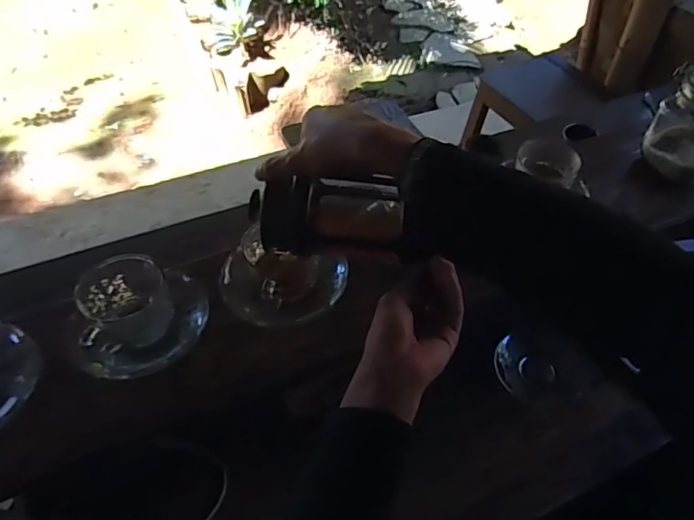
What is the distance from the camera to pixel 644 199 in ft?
2.293

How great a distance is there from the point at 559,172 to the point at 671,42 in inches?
34.88

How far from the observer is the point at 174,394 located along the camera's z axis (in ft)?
1.840

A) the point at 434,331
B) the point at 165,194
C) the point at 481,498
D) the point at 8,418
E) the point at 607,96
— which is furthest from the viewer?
the point at 165,194

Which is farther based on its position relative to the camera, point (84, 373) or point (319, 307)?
point (319, 307)

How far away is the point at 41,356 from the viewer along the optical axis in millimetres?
552

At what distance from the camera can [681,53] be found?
1.195 meters

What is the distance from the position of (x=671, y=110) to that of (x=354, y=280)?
1.686 feet

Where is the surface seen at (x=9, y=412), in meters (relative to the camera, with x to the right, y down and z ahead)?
(-0.316, 0.144, 0.526)

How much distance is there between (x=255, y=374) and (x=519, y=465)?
32.0 centimetres

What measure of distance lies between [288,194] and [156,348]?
0.745 ft

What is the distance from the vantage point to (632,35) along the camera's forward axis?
52.94 inches

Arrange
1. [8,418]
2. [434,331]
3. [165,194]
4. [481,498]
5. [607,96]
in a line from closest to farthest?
1. [434,331]
2. [8,418]
3. [481,498]
4. [607,96]
5. [165,194]

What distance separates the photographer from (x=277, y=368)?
1.940 ft

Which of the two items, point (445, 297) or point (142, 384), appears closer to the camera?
point (445, 297)

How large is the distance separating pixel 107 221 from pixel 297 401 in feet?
6.187

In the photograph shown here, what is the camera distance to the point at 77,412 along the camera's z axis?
1.711 feet

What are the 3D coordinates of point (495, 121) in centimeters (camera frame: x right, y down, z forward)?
(42.8, -39.8, 142.7)

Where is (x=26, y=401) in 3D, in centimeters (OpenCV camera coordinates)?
(-30.3, 13.6, 53.0)

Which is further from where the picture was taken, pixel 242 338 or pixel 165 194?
pixel 165 194

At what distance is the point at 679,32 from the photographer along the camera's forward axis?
3.884 feet

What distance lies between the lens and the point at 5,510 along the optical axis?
2.011 ft

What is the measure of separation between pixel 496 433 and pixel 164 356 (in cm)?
38.3
